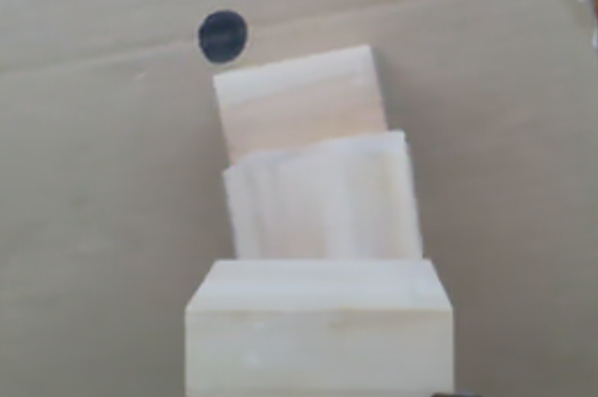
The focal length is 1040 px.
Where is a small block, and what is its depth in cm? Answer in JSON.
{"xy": [296, 102], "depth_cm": 38.5}
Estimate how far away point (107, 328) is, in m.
0.459
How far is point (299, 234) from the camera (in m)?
0.330
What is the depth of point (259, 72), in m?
0.386
